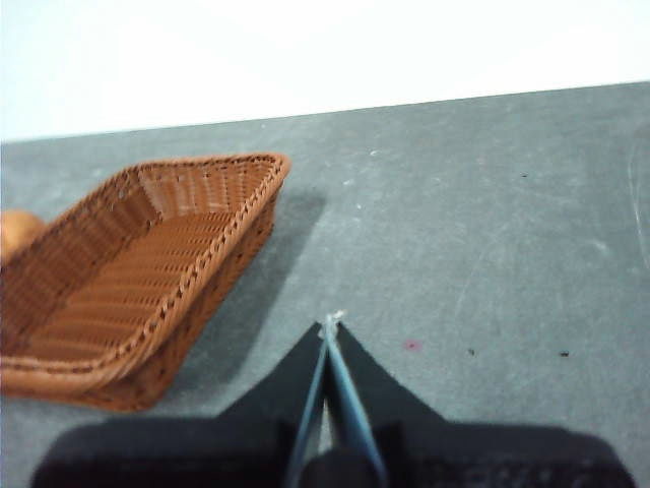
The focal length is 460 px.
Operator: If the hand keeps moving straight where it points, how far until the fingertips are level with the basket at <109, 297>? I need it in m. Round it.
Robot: Still 0.23 meters.
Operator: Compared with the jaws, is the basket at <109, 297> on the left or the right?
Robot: The basket at <109, 297>? left.
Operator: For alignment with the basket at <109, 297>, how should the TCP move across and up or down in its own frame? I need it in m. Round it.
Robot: You'd move 0.19 meters left and 0.11 meters down.
